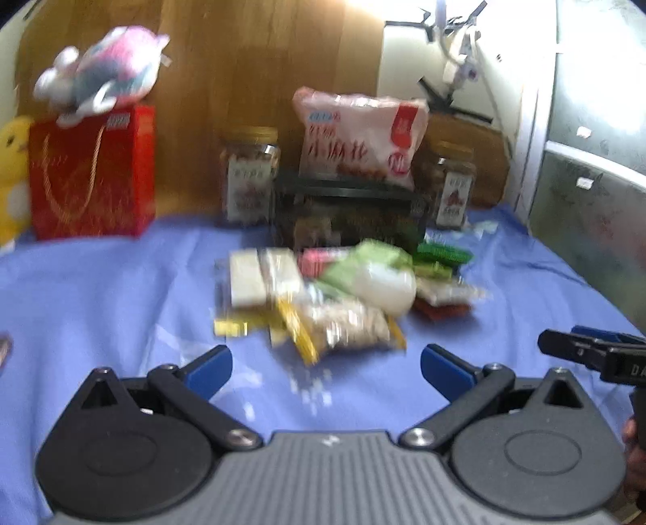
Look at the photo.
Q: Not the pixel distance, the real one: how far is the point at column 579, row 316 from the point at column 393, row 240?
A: approximately 11.4 in
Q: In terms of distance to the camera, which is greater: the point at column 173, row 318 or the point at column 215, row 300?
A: the point at column 215, row 300
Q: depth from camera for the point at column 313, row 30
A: approximately 15.4 in
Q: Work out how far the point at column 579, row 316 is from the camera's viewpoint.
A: approximately 11.9 in
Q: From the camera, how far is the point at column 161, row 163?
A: approximately 17.5 in
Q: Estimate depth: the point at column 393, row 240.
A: approximately 15.3 in
